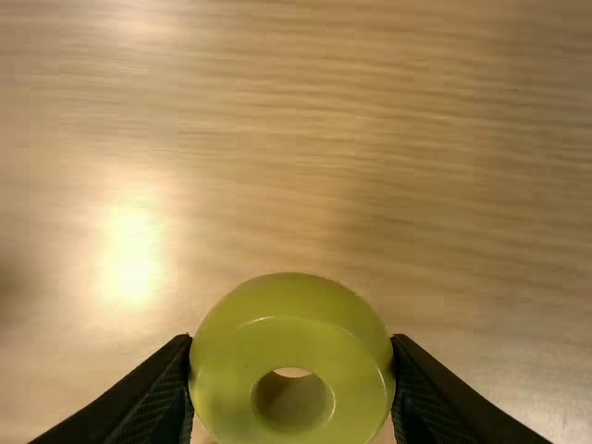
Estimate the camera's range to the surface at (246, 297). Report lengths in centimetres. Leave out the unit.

8.8

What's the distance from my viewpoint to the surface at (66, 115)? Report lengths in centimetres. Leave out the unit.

16.3

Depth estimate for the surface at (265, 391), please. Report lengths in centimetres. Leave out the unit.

9.4

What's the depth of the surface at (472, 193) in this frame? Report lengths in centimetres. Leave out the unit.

16.1

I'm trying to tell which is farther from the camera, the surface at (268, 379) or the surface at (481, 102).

surface at (481, 102)

